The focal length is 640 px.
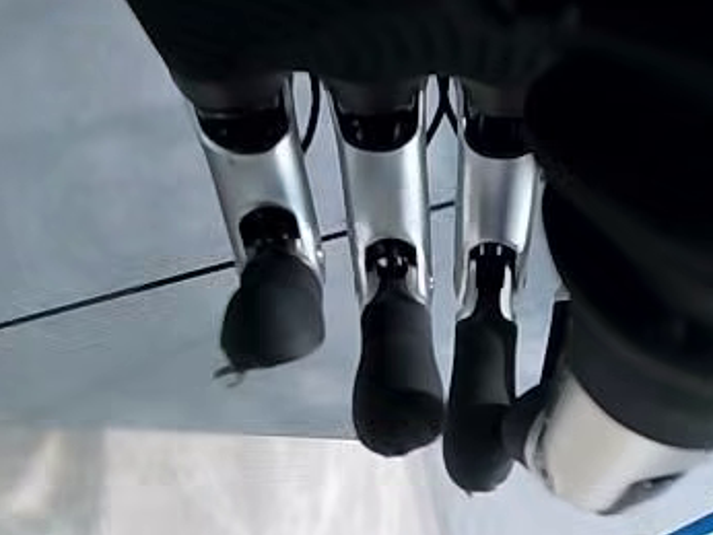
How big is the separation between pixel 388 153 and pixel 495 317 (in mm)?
43

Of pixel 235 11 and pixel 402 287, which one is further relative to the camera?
pixel 402 287

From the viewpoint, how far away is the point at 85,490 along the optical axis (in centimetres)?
13.3

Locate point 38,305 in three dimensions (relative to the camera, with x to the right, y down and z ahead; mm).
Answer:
(-285, 39, 641)

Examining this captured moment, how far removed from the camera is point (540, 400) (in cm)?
10.8

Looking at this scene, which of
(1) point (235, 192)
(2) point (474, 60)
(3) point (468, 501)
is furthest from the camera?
(3) point (468, 501)

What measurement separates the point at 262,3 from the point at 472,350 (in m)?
0.091

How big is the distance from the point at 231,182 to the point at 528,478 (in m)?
0.494

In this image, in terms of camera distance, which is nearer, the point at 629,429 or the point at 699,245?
the point at 699,245

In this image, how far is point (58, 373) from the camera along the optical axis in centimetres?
62.0

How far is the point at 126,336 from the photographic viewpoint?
62.0 cm

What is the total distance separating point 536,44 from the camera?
0.204ft

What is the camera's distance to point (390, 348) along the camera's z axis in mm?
149

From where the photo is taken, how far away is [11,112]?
0.685m

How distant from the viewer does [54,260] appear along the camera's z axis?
647 mm

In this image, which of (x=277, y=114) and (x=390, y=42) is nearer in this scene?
(x=390, y=42)

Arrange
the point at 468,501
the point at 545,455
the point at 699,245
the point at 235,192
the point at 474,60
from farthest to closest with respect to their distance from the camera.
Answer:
the point at 468,501 → the point at 235,192 → the point at 545,455 → the point at 474,60 → the point at 699,245

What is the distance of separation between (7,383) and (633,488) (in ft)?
2.105

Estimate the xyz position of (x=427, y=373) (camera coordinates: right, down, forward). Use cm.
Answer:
(1.6, 2.5, 14.7)

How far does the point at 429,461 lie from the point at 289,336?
1.441 ft

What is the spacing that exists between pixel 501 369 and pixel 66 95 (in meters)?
0.637

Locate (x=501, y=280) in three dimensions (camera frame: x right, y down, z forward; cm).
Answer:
(3.3, 0.3, 14.6)

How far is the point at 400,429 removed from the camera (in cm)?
14.0
